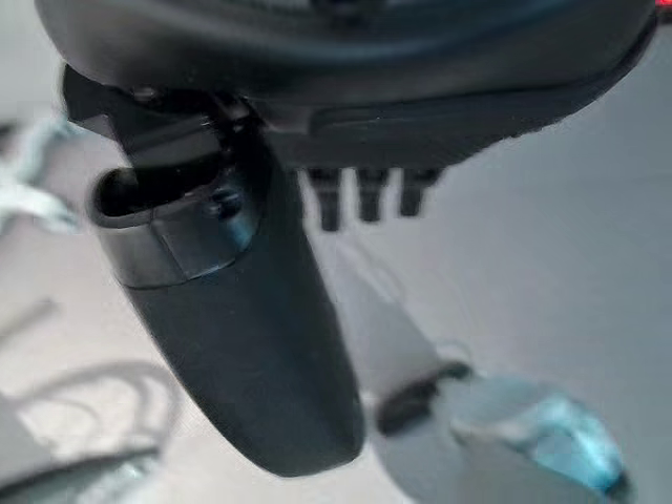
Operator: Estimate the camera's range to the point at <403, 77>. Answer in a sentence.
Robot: Along the camera's viewing axis, the point at <403, 77> is 0.053 meters out.
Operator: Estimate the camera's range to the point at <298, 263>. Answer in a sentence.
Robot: Along the camera's viewing axis, the point at <298, 263> is 0.072 meters out.
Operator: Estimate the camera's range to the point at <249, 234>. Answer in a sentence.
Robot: Along the camera's viewing axis, the point at <249, 234> is 0.062 meters out.
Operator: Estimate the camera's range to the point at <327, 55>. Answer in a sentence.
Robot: Along the camera's viewing axis, the point at <327, 55> is 0.047 meters out.
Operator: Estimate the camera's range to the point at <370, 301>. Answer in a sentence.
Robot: Along the camera's viewing axis, the point at <370, 301> is 0.593 meters out.
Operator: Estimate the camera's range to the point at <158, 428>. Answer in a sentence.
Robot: Along the camera's viewing axis, the point at <158, 428> is 0.562 meters out.
